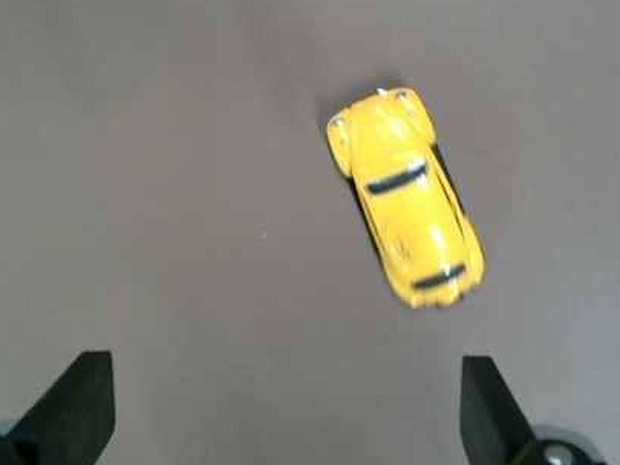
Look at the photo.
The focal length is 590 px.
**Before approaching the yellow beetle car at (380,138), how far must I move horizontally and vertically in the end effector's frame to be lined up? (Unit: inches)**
Shift 1.3 in to the right and 2.1 in up.

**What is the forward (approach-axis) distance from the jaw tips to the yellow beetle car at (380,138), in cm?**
The yellow beetle car at (380,138): 10.1 cm.

